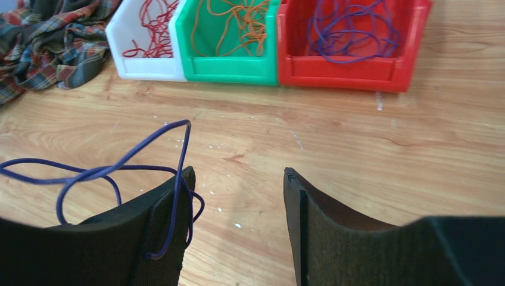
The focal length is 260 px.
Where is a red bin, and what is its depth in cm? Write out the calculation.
Position in the image: (352, 74)
Edge pixels: (277, 46), (418, 46)
Size in pixels = 418 - 277 = 141 px
Real size: about 11.8 cm
Depth = focal length * real size / size in pixels = 260 * 11.8 / 141 = 21.8 cm
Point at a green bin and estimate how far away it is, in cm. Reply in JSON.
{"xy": [229, 71], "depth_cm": 28.7}
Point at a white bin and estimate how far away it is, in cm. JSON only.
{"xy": [149, 67], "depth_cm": 33.7}
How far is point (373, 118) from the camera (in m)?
0.247
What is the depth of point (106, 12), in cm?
49.6
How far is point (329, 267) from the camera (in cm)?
6.8
